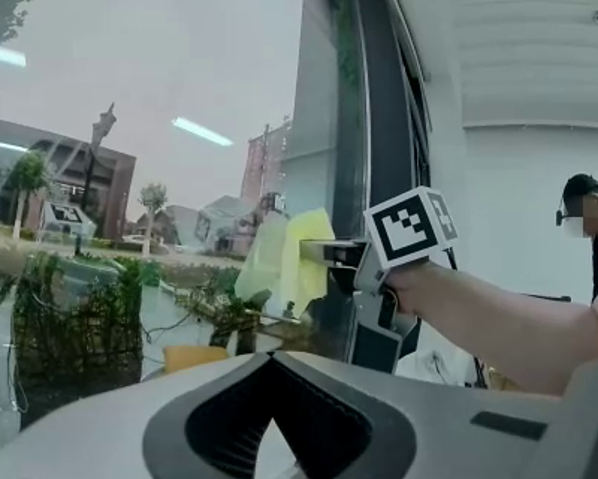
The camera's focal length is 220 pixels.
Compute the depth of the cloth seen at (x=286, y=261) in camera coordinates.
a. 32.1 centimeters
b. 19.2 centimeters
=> a. 32.1 centimeters
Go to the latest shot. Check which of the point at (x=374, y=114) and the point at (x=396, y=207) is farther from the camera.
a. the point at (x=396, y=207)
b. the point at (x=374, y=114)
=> b. the point at (x=374, y=114)
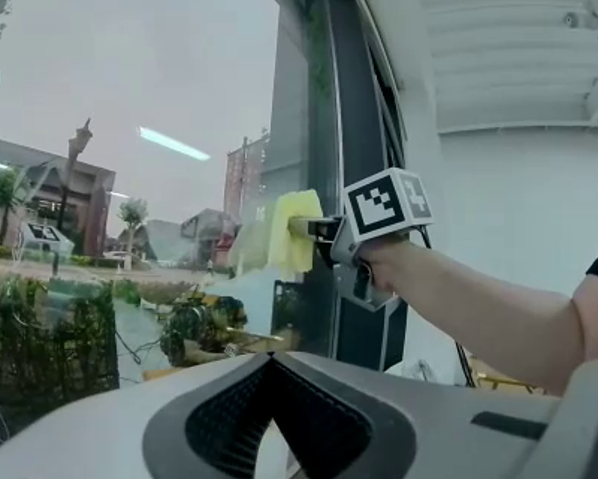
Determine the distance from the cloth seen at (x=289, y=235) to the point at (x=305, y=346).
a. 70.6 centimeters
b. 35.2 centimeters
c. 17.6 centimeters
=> b. 35.2 centimeters
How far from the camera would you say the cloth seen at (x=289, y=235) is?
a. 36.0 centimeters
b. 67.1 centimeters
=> a. 36.0 centimeters
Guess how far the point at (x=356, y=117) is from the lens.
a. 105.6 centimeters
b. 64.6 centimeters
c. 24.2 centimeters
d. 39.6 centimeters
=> b. 64.6 centimeters
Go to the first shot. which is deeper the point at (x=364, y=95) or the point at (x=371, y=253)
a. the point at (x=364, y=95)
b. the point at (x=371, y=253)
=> a. the point at (x=364, y=95)
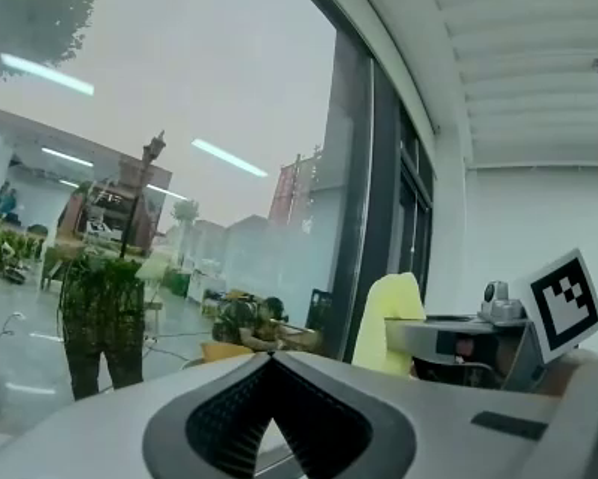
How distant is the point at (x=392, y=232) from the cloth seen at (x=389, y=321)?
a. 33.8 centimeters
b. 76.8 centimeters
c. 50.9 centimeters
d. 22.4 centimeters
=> b. 76.8 centimeters
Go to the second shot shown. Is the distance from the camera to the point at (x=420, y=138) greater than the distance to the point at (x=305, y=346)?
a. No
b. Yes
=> b. Yes
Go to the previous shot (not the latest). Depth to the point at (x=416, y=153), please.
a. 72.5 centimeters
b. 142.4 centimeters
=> b. 142.4 centimeters
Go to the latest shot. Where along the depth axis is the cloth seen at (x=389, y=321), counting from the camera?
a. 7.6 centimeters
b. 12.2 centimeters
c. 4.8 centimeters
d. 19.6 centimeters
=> d. 19.6 centimeters
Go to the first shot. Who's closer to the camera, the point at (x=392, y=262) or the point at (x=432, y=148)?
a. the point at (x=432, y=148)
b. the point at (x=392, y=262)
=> b. the point at (x=392, y=262)
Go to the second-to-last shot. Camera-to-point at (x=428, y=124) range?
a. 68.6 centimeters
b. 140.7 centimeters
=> b. 140.7 centimeters
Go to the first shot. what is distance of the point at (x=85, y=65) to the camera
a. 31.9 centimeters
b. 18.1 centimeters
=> b. 18.1 centimeters
